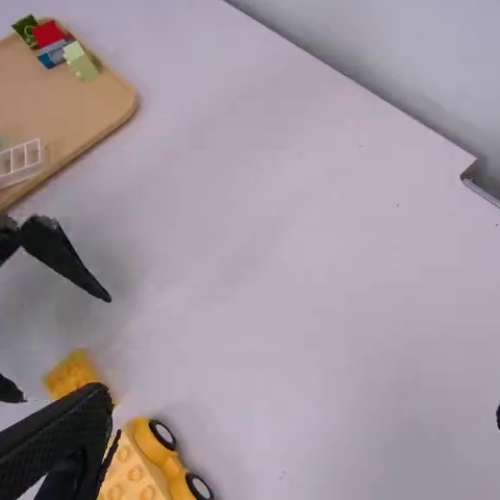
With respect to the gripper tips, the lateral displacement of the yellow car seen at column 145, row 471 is 10.7cm left.
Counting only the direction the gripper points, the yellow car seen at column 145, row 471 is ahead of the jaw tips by 10.7cm.
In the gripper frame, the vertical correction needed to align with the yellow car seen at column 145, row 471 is 17.2cm down.
